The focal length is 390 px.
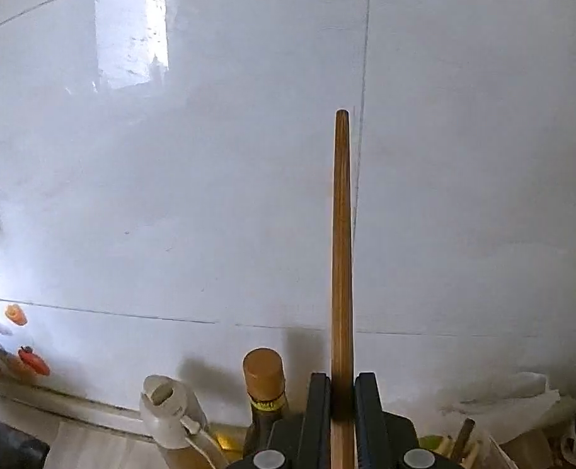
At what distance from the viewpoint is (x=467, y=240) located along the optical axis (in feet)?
0.858

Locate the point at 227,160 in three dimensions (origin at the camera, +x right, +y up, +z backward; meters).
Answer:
(-0.042, 0.050, -0.259)

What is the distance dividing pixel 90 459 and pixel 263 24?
553 millimetres

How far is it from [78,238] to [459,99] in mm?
322

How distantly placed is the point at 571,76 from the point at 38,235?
454 mm

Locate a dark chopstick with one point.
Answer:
(341, 258)

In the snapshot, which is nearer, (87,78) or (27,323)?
(87,78)

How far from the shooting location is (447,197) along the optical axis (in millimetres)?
247

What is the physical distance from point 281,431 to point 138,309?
0.973 feet

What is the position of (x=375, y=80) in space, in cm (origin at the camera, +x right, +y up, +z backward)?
(5.0, 9.4, -21.6)

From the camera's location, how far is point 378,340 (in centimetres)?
32.6

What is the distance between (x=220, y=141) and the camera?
0.251m

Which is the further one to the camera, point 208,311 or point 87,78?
point 208,311

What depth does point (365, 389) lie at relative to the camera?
0.103 meters

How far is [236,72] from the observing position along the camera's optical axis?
0.226 metres

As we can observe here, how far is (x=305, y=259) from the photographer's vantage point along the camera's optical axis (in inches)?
11.47

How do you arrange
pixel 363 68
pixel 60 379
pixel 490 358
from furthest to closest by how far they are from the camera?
pixel 60 379
pixel 490 358
pixel 363 68

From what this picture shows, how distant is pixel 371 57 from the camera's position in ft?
0.685
